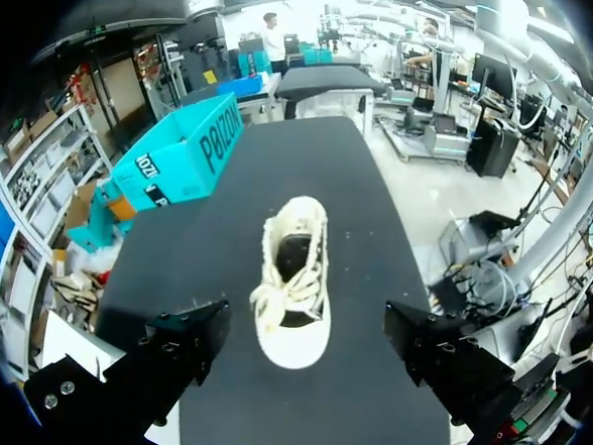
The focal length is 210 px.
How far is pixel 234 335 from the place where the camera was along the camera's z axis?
268mm

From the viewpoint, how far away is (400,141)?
6.087 feet

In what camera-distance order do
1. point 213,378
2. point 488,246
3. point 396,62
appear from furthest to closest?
1. point 396,62
2. point 488,246
3. point 213,378

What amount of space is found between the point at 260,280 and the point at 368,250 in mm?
183

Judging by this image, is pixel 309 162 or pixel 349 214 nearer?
pixel 349 214

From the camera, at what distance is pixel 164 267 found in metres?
0.356

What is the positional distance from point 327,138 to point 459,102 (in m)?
2.763

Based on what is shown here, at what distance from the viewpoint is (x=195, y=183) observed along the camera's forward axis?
448 mm

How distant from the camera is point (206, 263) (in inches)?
14.00

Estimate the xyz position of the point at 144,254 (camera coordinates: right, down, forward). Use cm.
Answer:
(-33.8, 6.7, 38.3)

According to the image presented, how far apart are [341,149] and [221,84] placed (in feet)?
4.106

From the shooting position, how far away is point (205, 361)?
0.224 ft

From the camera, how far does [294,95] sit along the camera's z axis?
1.168 m

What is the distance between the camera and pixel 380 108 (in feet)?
8.618

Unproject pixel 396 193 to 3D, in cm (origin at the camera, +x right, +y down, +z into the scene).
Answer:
(75.8, -22.8, 148.4)

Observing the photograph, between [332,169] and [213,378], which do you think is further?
[332,169]

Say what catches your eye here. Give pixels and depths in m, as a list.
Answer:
- tongue [292,273]: 0.250 m

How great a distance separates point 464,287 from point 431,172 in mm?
1245
